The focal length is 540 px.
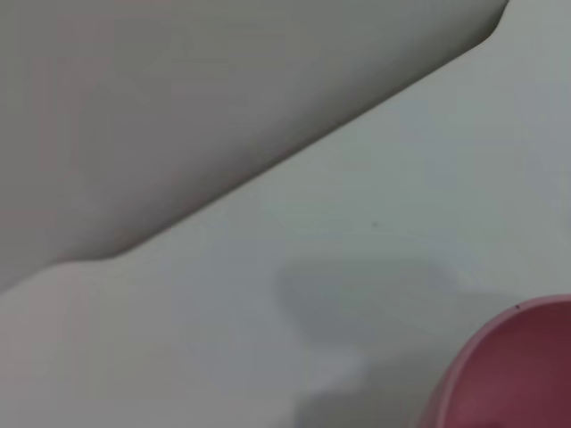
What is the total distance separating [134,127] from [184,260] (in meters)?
0.098

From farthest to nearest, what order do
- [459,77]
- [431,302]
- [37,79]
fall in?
[459,77]
[431,302]
[37,79]

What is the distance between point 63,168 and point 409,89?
0.252m

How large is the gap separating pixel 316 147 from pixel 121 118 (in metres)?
0.145

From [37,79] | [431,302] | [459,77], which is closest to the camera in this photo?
[37,79]

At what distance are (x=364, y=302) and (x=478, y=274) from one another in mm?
71

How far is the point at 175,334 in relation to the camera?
1.151 feet

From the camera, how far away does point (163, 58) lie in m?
0.306

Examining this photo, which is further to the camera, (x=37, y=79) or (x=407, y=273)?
(x=407, y=273)

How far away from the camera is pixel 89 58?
28.2cm

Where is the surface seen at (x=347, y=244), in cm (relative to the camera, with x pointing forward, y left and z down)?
(35.9, -4.5, 1.9)

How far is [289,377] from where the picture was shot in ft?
1.059

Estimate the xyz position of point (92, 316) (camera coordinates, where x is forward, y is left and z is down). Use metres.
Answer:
(0.369, 0.126, 0.068)

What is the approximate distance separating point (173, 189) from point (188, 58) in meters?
0.113

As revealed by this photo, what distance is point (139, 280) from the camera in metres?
0.376

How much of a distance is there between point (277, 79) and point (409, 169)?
110 mm

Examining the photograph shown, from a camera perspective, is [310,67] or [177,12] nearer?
[177,12]

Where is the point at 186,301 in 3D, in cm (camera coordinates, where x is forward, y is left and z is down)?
(36.1, 6.2, 5.7)

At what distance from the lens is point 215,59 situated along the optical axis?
0.326 m

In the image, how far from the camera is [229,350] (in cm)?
33.8

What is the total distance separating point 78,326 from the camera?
0.367 m

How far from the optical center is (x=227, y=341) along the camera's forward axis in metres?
0.342

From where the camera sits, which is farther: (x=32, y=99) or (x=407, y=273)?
(x=407, y=273)
